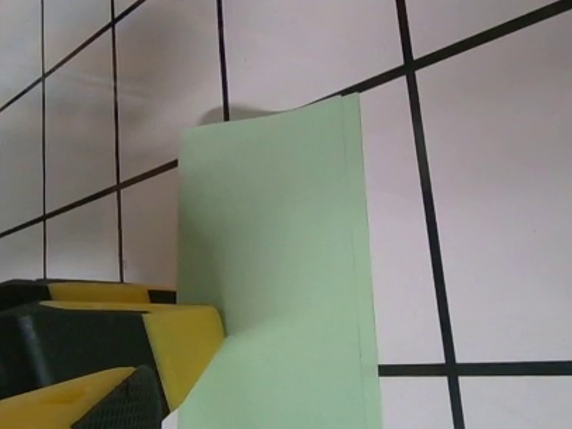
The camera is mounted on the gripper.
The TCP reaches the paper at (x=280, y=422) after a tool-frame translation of 3.7 cm left, 10.6 cm down and 8.6 cm forward.
